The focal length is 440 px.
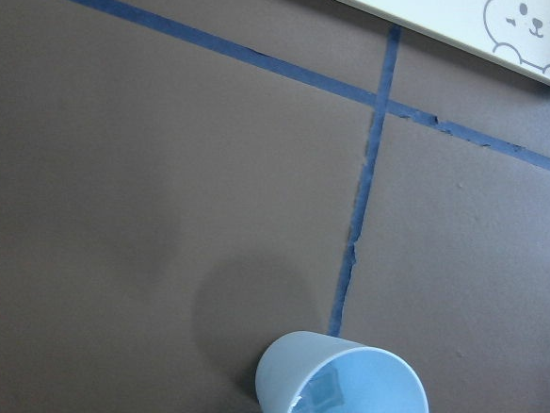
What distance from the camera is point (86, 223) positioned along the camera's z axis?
0.821 ft

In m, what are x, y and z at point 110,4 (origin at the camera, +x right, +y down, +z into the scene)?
(-0.098, -0.121, 0.260)

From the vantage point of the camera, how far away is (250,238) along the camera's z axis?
28.1 centimetres

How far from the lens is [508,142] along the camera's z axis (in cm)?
35.2

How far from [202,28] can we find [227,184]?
100 mm

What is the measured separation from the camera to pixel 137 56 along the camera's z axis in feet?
0.86

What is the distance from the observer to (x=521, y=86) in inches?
14.14

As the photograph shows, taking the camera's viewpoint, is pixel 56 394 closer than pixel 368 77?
Yes

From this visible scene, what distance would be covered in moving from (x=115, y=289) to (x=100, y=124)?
9.6cm

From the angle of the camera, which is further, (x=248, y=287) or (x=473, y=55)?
(x=473, y=55)

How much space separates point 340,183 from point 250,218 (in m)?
0.07

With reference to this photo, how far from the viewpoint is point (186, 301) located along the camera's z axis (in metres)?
0.27

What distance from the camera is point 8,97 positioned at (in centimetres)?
24.1

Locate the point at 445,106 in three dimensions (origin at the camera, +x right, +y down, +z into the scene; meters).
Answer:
(0.130, -0.076, 0.334)

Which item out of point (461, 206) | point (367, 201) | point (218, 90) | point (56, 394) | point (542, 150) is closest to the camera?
point (56, 394)

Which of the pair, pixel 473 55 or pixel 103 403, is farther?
pixel 473 55

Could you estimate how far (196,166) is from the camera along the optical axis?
0.892ft

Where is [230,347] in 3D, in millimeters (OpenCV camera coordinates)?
(-28, 88, 273)

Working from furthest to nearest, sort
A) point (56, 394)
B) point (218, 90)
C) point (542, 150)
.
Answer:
1. point (542, 150)
2. point (218, 90)
3. point (56, 394)

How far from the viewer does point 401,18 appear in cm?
31.1

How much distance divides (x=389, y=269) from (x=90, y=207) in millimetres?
202

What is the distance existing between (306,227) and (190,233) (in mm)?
77

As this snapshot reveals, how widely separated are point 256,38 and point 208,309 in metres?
0.18
